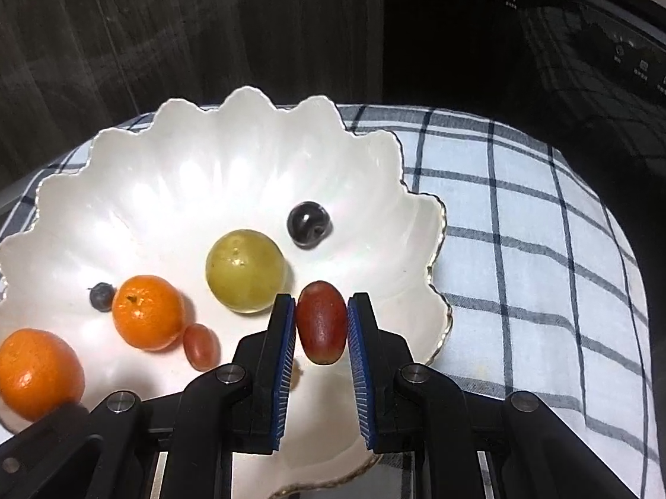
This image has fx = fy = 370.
Prompt: If the small red fruit at (200, 346) is struck on the side facing away from the mandarin at (39, 380), which way does it get knocked from the camera's view, right or left?
[a] left [b] right
Response: [a] left

Prompt: Does a band rising from the image's bottom edge touch the mandarin at (39, 380) before it touches the green round fruit at (245, 268)?
[a] yes [b] no
Response: [a] yes

Prompt: Suppose the photo is turned upside down. Does the dark grape at (309, 223) end up nearer the bottom than the red oval grape at (321, 324)?
[a] no [b] yes
Response: [b] yes

Prompt: First claim: the mandarin at (39, 380) is nearer the camera than the small red fruit at (200, 346). Second claim: the small red fruit at (200, 346) is nearer the camera than the mandarin at (39, 380). Which is false, the first claim or the second claim?
[a] the second claim [b] the first claim
Response: [a] the second claim

Prompt: Pushing a blind up over this picture from the bottom, which disappears first: the green round fruit at (245, 268) or the mandarin at (39, 380)?
[a] the green round fruit [b] the mandarin
Response: [b] the mandarin

Prompt: After rotating the image 180 degrees, does the red oval grape at (321, 324) appear to the left of the small red fruit at (200, 346)?
[a] no [b] yes
Response: [b] yes

